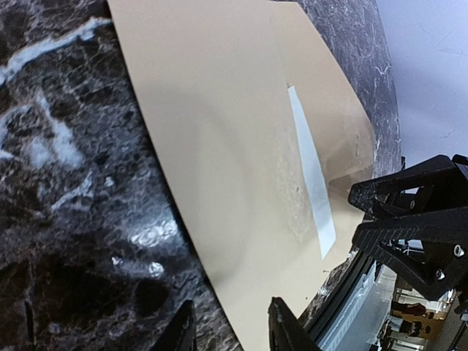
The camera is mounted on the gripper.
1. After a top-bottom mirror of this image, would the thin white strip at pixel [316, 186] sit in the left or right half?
Right
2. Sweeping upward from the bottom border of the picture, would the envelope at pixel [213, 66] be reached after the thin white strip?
Yes
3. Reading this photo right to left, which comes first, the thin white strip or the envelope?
The thin white strip
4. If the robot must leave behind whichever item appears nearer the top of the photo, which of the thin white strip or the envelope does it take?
The thin white strip
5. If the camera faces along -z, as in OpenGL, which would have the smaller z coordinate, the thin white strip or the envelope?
The thin white strip
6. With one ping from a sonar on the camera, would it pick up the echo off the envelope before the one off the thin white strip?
Yes
